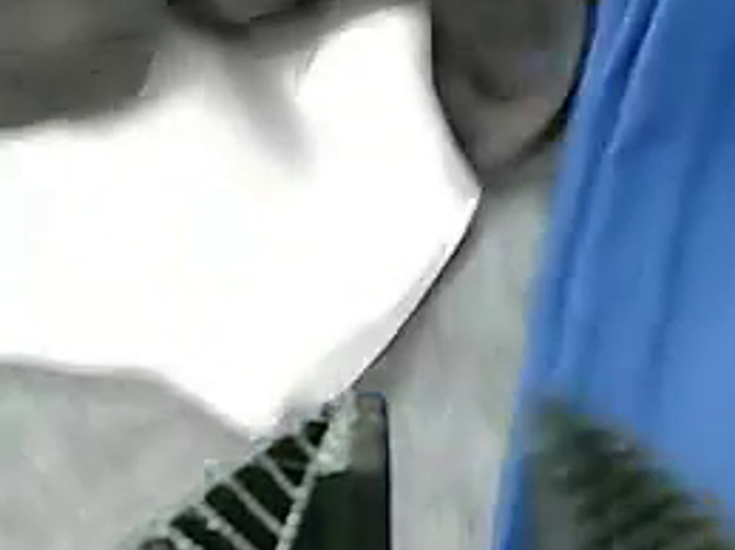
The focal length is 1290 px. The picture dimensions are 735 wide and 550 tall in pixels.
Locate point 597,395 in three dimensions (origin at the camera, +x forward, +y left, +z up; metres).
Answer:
(0.245, -0.044, -0.023)

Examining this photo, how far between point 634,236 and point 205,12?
0.305ft

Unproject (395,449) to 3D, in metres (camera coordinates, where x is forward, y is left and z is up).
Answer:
(0.252, -0.006, -0.034)

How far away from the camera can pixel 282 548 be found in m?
0.106

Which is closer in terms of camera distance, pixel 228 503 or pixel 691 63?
pixel 228 503

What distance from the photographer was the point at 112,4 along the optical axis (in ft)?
0.750

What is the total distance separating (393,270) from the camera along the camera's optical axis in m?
0.248

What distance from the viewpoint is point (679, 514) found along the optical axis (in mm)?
105

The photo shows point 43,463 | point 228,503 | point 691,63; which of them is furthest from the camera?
point 43,463

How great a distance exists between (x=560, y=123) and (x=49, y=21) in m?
0.098

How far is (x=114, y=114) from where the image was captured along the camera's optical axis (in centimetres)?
24.5

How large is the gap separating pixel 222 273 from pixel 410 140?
4.3 centimetres

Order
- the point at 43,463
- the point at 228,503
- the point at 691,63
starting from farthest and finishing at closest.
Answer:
the point at 43,463, the point at 691,63, the point at 228,503

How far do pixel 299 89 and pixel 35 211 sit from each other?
0.183 ft

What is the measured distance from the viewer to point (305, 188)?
25.4cm

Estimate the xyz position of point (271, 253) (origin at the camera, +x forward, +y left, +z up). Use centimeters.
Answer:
(24.7, 1.8, 0.4)

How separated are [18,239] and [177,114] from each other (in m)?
0.041

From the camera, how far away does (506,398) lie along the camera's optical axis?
9.82 inches

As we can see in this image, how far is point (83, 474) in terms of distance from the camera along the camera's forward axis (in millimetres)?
265

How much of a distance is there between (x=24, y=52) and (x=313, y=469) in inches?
5.38

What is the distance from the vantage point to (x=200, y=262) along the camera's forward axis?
24.3 centimetres

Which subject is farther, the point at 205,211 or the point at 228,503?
the point at 205,211
